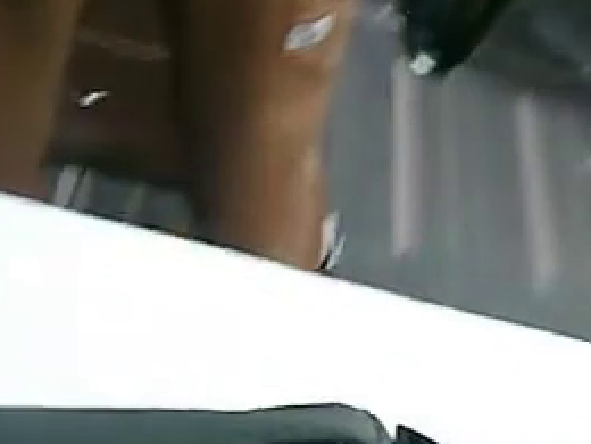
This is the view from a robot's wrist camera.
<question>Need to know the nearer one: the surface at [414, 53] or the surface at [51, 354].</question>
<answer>The surface at [51, 354] is the nearer one.</answer>
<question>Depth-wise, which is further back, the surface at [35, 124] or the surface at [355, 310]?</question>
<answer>I'd go with the surface at [35, 124].</answer>
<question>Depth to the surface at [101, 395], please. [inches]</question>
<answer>Looks like 15.5 in.</answer>
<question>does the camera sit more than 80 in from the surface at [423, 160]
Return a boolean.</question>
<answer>false</answer>
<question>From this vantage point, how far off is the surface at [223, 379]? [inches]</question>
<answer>I'd say 16.1 in.</answer>
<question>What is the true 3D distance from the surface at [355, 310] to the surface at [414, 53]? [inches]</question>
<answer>Somewhere around 51.4 in.</answer>
